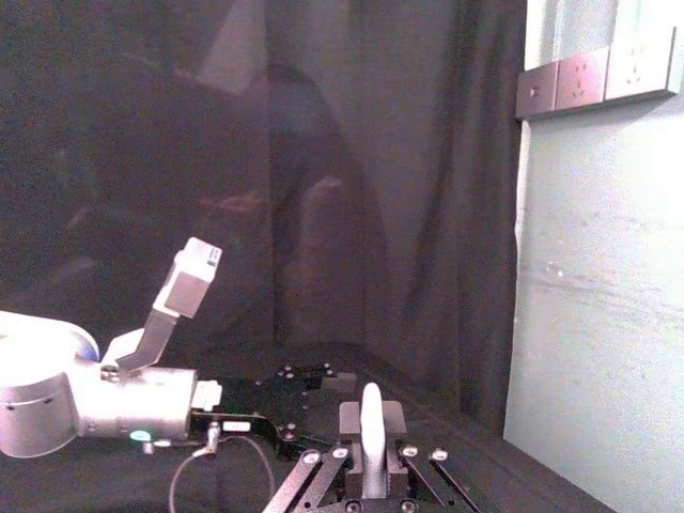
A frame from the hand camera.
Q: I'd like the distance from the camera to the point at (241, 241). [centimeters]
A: 76.3 cm
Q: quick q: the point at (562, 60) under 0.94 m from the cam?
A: Yes
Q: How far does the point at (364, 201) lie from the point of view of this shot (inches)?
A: 32.1 in
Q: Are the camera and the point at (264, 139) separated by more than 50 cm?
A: Yes
